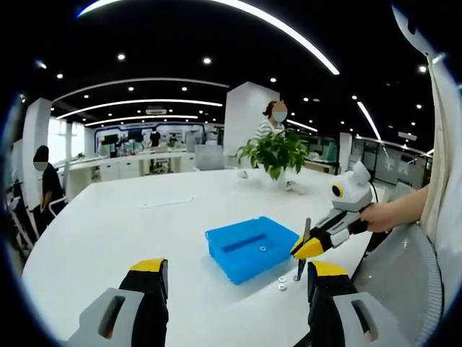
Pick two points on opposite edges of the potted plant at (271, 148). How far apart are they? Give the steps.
Real size ≈ 29.3 cm
Endpoints: (255, 139), (302, 166)
Size in the image = √((302 - 255)² + (166 - 139)²) = 54 px
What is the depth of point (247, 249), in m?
0.329
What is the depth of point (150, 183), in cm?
78.3
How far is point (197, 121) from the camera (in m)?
4.836
